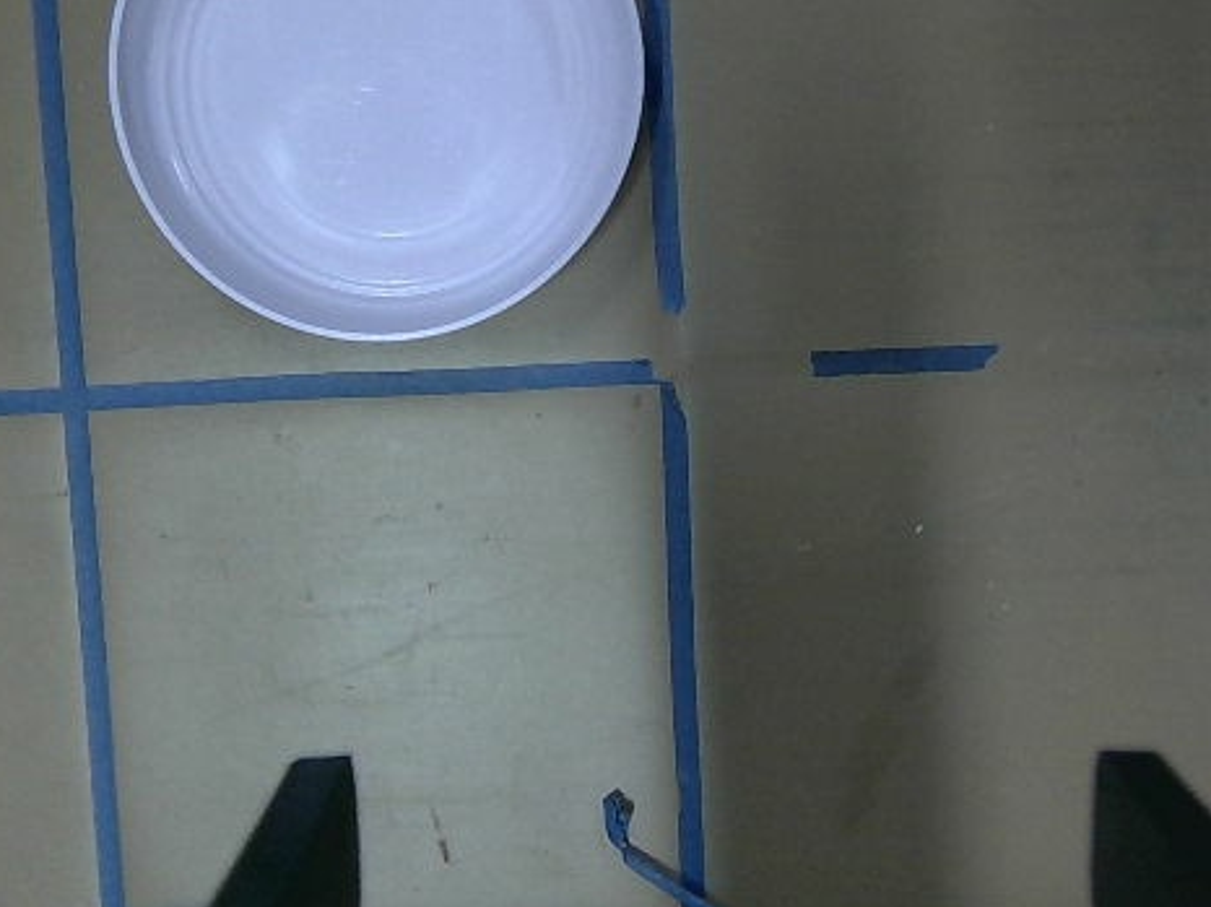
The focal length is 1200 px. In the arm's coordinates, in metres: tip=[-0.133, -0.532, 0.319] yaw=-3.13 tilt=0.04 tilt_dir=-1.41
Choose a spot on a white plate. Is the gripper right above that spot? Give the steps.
White plate: pixel (378, 68)
Going straight down, the gripper lands at: (675, 422)
Offset right in the image ≈ -0.114 m
Offset up in the image ≈ 0.141 m
Image right, in the arm's axes = (cos(yaw), sin(yaw)) = (cos(-3.13), sin(-3.13)) = (-1.000, -0.012)
Image up, in the arm's axes = (-sin(yaw), cos(yaw)) = (0.012, -1.000)
Move = offset right × image right + offset up × image up = -0.114 × (-1.000, -0.012) + 0.141 × (0.012, -1.000) = (0.116, -0.140) m
Goal = tip + move = (-0.133, -0.532) + (0.116, -0.140) = (-0.017, -0.672) m
Length of the move = √(0.116² + (-0.140)²) = 0.182 m
Lined up (within 0.02 m)? 0.182 ≥ 0.02, so no
